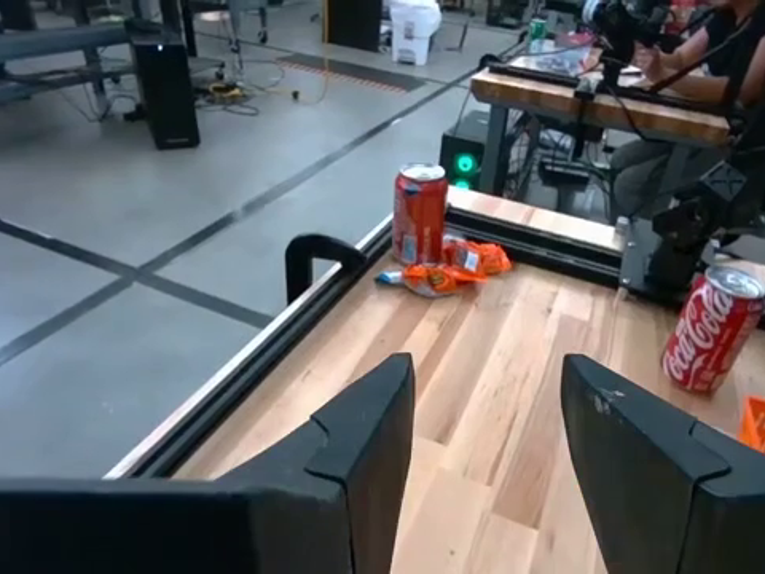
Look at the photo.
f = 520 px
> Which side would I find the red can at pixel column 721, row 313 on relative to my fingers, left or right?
right
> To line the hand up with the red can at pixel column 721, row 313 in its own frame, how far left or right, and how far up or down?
right by 9.7 inches; down by 5.0 inches
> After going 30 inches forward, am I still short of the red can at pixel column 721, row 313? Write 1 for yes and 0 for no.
0
